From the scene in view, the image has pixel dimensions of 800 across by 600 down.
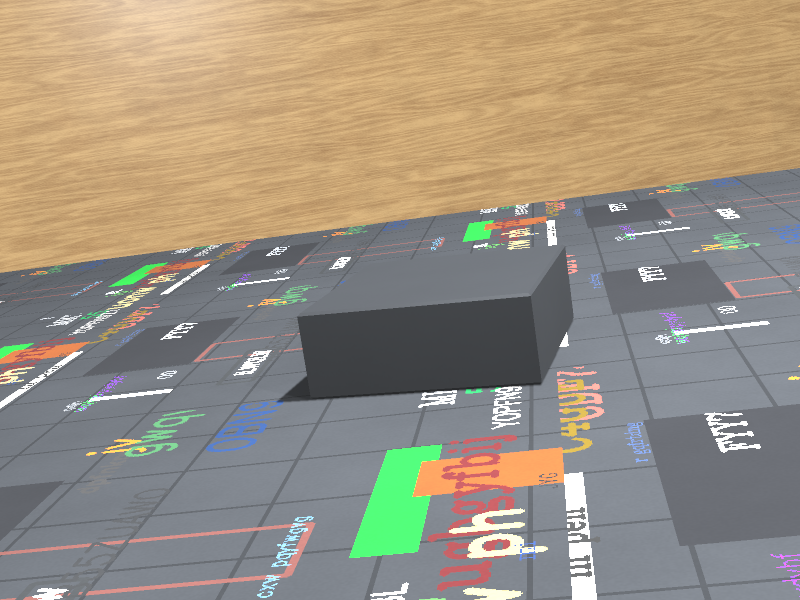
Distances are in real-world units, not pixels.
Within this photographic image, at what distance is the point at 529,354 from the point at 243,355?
0.126m

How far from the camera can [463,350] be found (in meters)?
0.323

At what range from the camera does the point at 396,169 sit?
2626mm

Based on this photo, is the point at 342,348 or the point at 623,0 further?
the point at 623,0

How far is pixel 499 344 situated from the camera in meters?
0.320

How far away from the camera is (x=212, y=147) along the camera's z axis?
252.3 cm

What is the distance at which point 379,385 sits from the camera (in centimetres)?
33.2

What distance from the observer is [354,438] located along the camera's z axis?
0.298m

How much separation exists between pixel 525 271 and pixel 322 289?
7.06 inches

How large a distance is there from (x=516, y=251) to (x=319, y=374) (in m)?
0.084

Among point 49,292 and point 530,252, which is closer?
point 530,252

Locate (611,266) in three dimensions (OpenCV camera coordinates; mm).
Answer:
(83, -13, 466)

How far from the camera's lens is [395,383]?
331 millimetres

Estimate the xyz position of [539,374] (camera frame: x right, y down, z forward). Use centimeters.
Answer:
(3.8, 2.0, 31.9)

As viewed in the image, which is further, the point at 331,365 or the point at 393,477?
the point at 331,365

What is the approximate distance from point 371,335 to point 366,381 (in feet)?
0.045

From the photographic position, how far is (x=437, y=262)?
0.383 m
